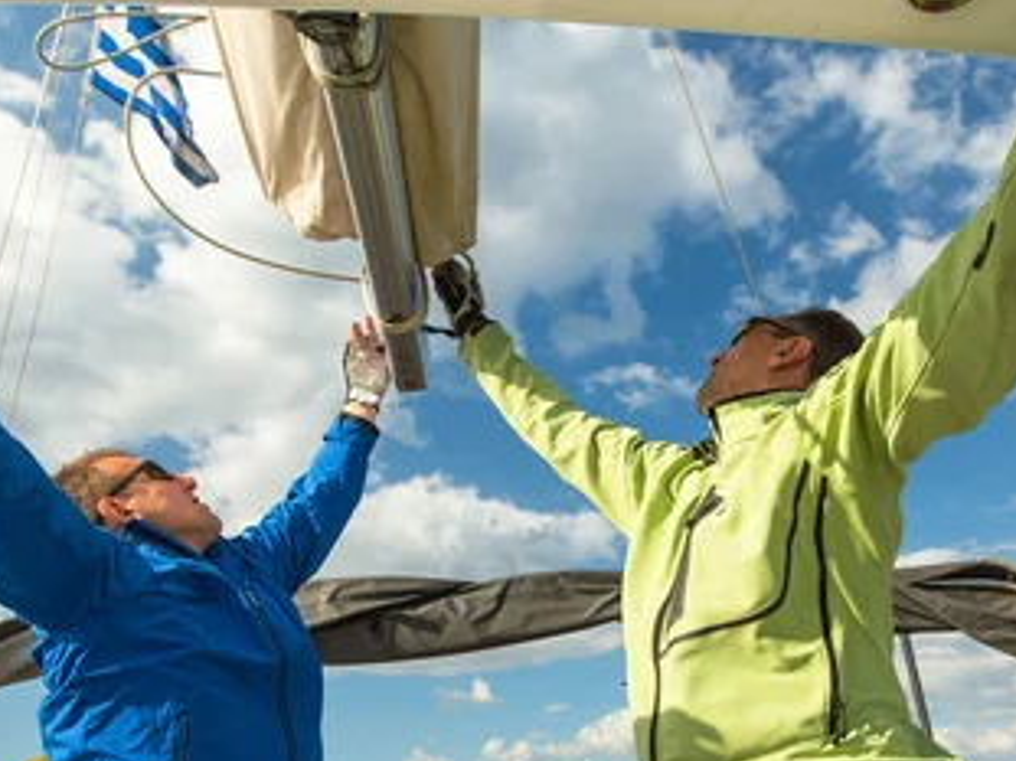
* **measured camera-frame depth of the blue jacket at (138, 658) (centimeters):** 132
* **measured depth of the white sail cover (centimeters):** 124
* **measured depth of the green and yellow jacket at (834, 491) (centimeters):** 126
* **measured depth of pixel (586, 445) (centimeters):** 159
